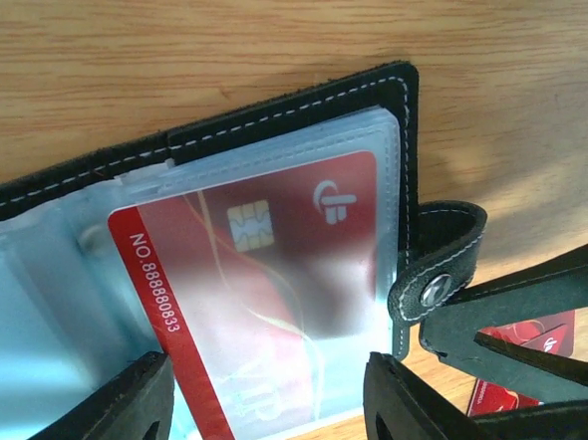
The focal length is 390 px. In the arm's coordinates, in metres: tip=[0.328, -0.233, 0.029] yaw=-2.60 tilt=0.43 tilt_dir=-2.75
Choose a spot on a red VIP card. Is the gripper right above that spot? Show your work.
Red VIP card: pixel (252, 268)
Where the gripper would land: (259, 357)
Offset right in the picture ≈ -0.001 m
Offset up in the picture ≈ 0.027 m
Picture right, in the arm's axes = (cos(yaw), sin(yaw)) = (cos(-2.60), sin(-2.60)) = (-0.857, -0.516)
Picture up, in the arm's axes = (-sin(yaw), cos(yaw)) = (0.516, -0.857)
Move = offset right × picture right + offset up × picture up = -0.001 × (-0.857, -0.516) + 0.027 × (0.516, -0.857) = (0.015, -0.023) m
New position = tip + move = (0.328, -0.233) + (0.015, -0.023) = (0.343, -0.256) m
Distance to move = √(0.015² + (-0.023)²) = 0.027 m
Lined up (within 0.02 m)? 0.027 ≥ 0.02, so no
